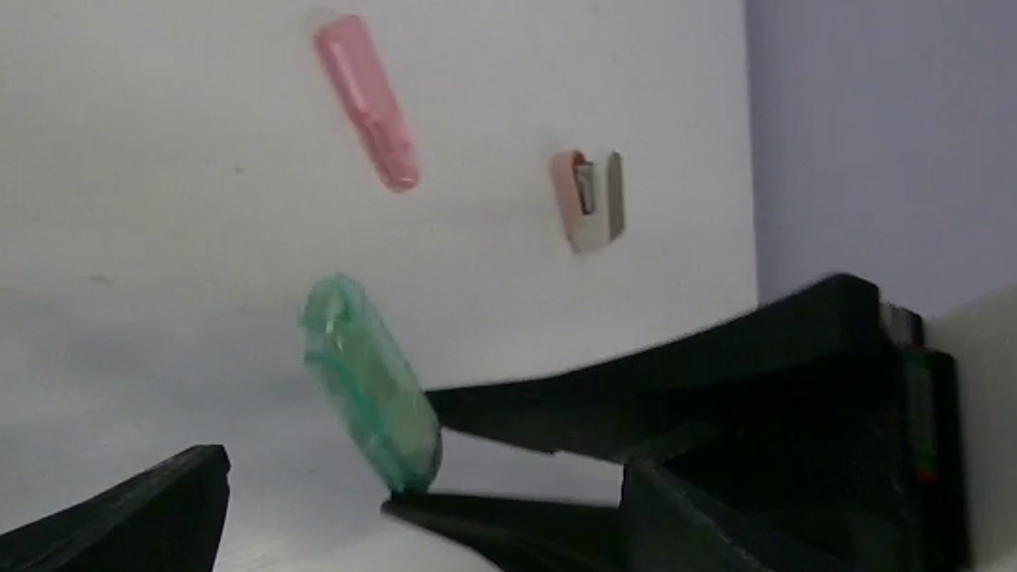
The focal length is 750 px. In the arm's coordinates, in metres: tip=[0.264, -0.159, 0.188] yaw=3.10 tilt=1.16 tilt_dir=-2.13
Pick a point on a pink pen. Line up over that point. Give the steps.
Pink pen: at (345, 44)
Spot straight below the gripper: (61, 440)
Offset right in the picture ≈ 0.113 m
Offset up in the picture ≈ 0.182 m
Picture right, in the arm's axes = (cos(yaw), sin(yaw)) = (cos(3.10), sin(3.10)) = (-0.999, 0.042)
Picture up, in the arm's axes = (-sin(yaw), cos(yaw)) = (-0.042, -0.999)
Move = offset right * picture right + offset up * picture up = 0.113 * (-0.999, 0.042) + 0.182 * (-0.042, -0.999) = (-0.121, -0.177) m
New position = tip + move = (0.264, -0.159) + (-0.121, -0.177) = (0.143, -0.336) m
Distance to move = sqrt((-0.121)^2 + (-0.177)^2) = 0.214 m
Lined up before the move (within 0.02 m)? 0.214 >= 0.02, so no
